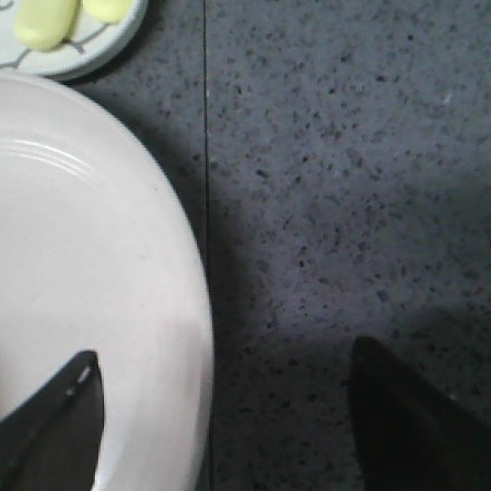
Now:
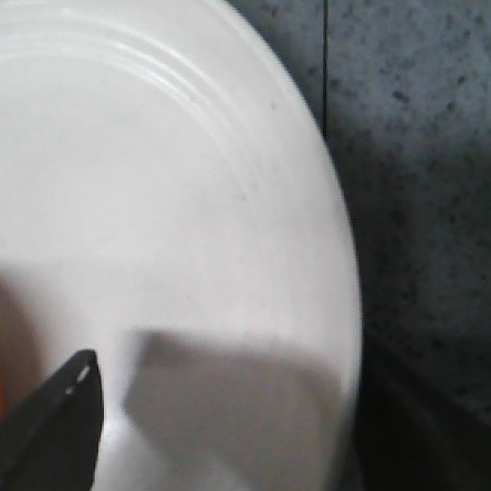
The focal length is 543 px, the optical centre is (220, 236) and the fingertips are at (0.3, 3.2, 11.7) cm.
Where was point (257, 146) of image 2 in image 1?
[149, 218]
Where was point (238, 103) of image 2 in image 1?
[133, 187]
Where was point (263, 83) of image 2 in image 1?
[146, 174]
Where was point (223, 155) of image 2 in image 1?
[127, 225]
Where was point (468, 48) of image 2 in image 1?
[309, 136]
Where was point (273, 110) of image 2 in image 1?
[156, 191]
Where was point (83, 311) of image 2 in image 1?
[18, 358]
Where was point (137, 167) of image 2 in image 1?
[61, 238]
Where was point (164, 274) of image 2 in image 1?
[82, 322]
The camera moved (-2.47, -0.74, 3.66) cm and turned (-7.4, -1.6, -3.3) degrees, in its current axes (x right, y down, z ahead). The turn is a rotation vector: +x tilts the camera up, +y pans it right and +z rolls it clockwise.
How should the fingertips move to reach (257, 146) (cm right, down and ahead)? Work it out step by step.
Same point in image 1: (149, 218)
Lens distortion: small
Without the rotation = (149, 218) rotated by (7.4, 1.6, 3.3) degrees = (167, 144)
Shift in x = 167 − 257 = -90 px
Pixels from centre = 167 − 220 = -53 px
Depth = (focal length × move right − pixels from centre × move ahead) / shift = (543 × (-2.47) − (-53) × 3.66) / (-90) = (-1341.21 − (-193.98)) / (-90) = -1147.23 / (-90) = 12.7 cm
Right of the camera = (x − centre x) × depth / focal length = (257 − 220) × 12.7 / 543 = 0.9 cm
Down from the camera = (y − centre y) × depth / focal length = (146 − 236) × 12.7 / 543 = -2.1 cm
Offset = (right, down, depth) − fingertips = (0.9, -2.1, 12.7) − (0.3, 3.2, 11.7) = (0.6, -5.3, 1.0) cm
Between the fingers? no
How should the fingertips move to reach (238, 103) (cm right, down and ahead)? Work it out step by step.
Same point in image 1: (133, 187)
Lens distortion: small
Without the rotation = (133, 187) rotated by (7.4, 1.6, 3.3) degrees = (152, 111)
Shift in x = 152 − 238 = -86 px
Pixels from centre = 152 − 220 = -68 px
Depth = (focal length × move right − pixels from centre × move ahead) / shift = (543 × (-2.47) − (-68) × 3.66) / (-86) = (-1341.21 − (-248.88)) / (-86) = -1092.33 / (-86) = 12.7 cm
Right of the camera = (x − centre x) × depth / focal length = (238 − 220) × 12.7 / 543 = 0.4 cm
Down from the camera = (y − centre y) × depth / focal length = (103 − 236) × 12.7 / 543 = -3.1 cm
Offset = (right, down, depth) − fingertips = (0.4, -3.1, 12.7) − (0.3, 3.2, 11.7) = (0.1, -6.3, 1.0) cm
Between the fingers? no
